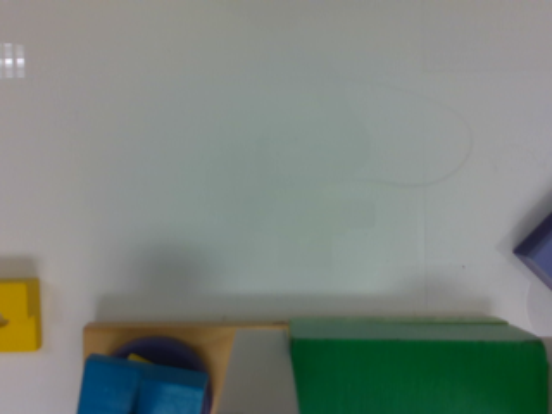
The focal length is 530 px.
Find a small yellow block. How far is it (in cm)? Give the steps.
Position in the image: (19, 294)
Edges: (20, 280), (20, 351)
Apparent span = 351 - 280 = 71 px
True span ~ 5.0 cm
Depth = focal length * true span / apparent span = 530 * 5.0 / 71 = 37.3 cm
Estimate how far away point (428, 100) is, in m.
0.364
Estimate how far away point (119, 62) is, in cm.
36.2
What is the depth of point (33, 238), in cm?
36.8
